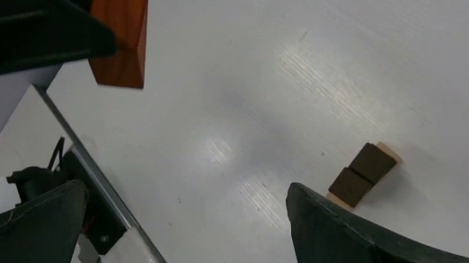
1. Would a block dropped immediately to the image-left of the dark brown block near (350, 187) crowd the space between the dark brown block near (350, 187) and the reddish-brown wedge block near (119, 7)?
Yes
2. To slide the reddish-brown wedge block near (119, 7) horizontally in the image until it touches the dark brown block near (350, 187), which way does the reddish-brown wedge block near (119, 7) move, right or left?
Right
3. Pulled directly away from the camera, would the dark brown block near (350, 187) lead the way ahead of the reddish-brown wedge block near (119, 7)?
Yes
